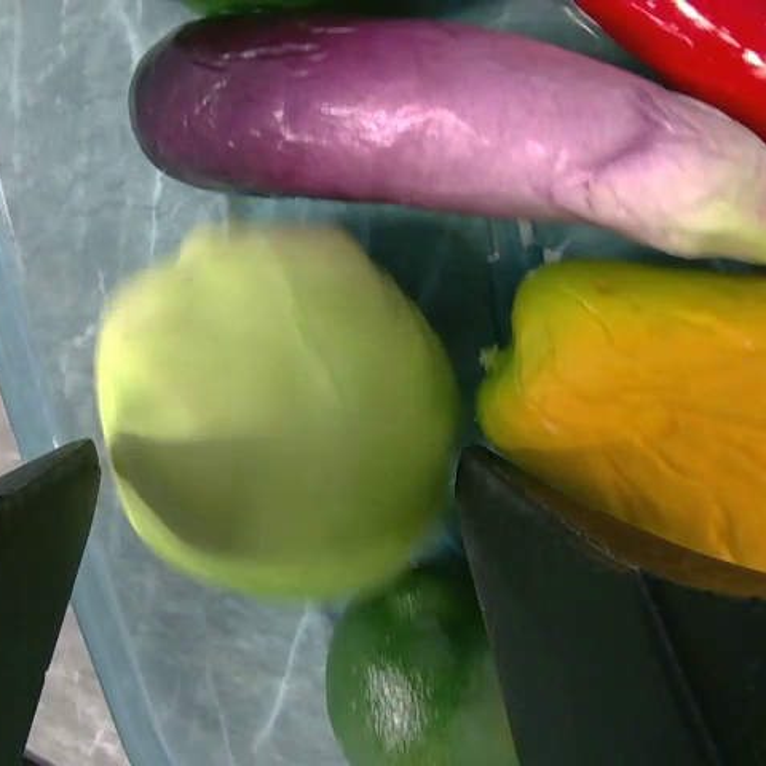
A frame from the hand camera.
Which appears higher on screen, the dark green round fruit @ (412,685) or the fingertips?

The fingertips are higher in the shot.

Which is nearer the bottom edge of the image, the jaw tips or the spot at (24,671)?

The spot at (24,671) is nearer the bottom of the image than the jaw tips.

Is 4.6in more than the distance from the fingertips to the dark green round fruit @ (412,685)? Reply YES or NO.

YES

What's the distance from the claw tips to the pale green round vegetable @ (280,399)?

Estimated at 27mm.

